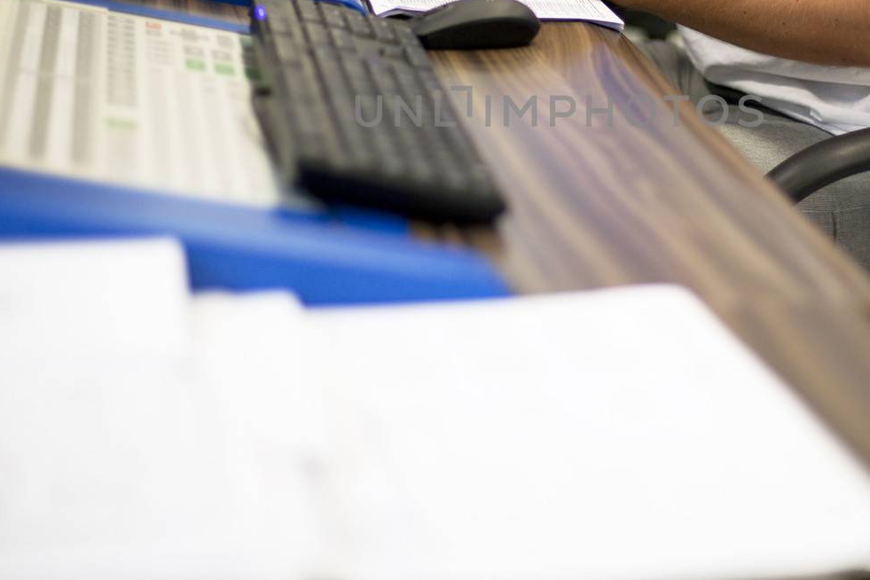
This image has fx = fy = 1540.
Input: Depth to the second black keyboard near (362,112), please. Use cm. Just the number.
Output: 112.2
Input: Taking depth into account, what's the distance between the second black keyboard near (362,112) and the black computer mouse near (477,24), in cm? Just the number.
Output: 25.1
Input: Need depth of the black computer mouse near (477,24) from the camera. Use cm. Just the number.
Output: 135.0
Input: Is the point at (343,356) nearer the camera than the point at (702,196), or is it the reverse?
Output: point at (343,356)
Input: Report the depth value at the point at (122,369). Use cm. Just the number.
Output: 92.2
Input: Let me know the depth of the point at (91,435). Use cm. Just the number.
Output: 88.8
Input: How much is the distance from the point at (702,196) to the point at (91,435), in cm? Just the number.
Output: 47.6
